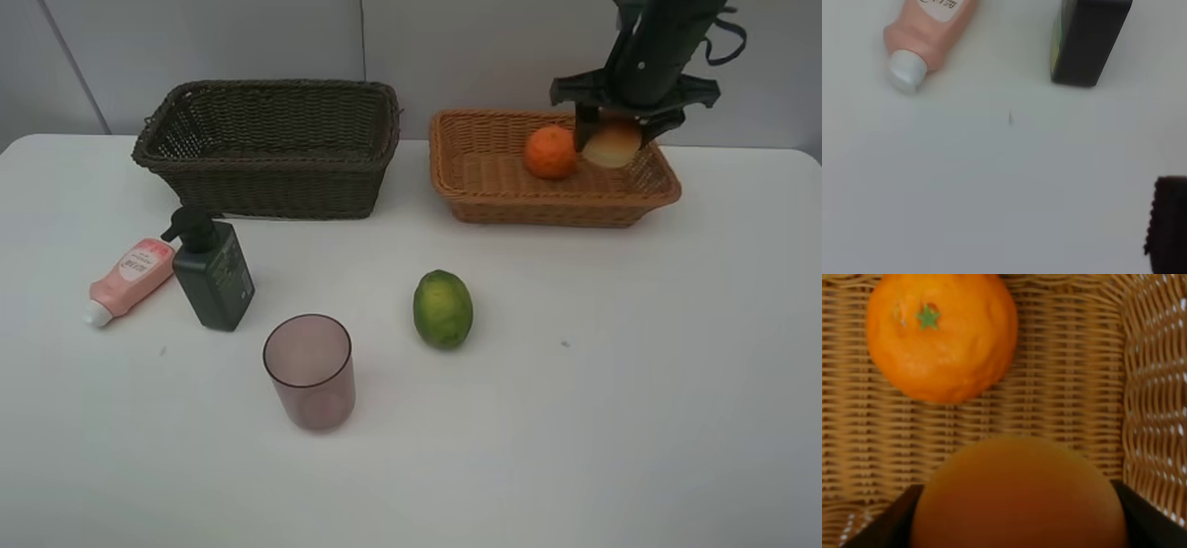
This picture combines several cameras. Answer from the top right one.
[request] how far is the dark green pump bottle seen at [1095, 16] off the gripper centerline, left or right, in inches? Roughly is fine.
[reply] About 4 in right.
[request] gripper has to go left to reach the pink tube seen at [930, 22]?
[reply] yes
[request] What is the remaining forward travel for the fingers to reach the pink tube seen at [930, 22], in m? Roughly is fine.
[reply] I'd say 0.30 m.
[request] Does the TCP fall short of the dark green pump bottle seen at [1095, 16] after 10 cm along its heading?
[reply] yes
